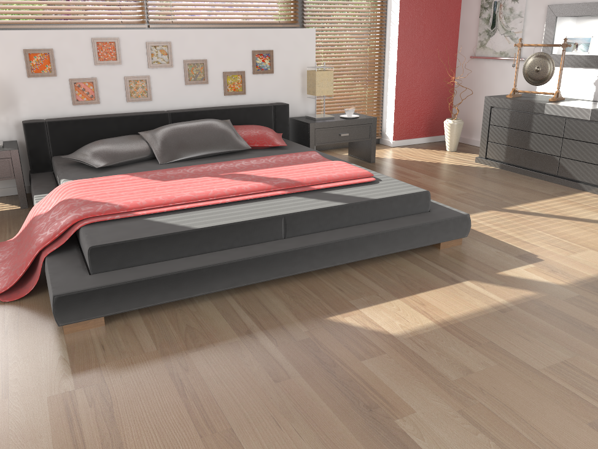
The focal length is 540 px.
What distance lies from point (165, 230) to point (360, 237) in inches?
37.9

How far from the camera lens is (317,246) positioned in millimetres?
2646

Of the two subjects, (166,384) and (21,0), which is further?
(21,0)

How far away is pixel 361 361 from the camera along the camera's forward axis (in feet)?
6.65

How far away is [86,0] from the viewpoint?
4.33 meters

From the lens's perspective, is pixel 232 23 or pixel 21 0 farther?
pixel 232 23

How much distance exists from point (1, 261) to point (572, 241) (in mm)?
3161

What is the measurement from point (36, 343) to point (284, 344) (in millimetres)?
987

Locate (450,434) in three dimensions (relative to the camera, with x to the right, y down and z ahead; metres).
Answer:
(0.46, 0.64, 1.66)

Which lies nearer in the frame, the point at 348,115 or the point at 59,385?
the point at 59,385

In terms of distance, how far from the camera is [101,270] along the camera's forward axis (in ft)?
7.70

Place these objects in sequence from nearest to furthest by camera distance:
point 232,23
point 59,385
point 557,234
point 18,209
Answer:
point 59,385
point 557,234
point 18,209
point 232,23

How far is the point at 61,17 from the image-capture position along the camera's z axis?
423cm

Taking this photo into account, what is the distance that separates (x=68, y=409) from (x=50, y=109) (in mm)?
3019

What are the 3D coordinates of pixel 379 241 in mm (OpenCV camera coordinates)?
(412, 88, 2809)

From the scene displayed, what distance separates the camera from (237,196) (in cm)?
292

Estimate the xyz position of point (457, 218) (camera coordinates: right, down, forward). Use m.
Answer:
(0.88, -0.03, 3.03)

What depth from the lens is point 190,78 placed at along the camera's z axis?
456 cm

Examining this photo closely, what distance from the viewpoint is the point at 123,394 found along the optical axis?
6.07ft

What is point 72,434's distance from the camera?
166 centimetres

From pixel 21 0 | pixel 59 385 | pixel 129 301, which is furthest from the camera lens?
pixel 21 0

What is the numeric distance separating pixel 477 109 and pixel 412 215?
10.5 ft

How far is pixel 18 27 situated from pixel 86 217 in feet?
7.84
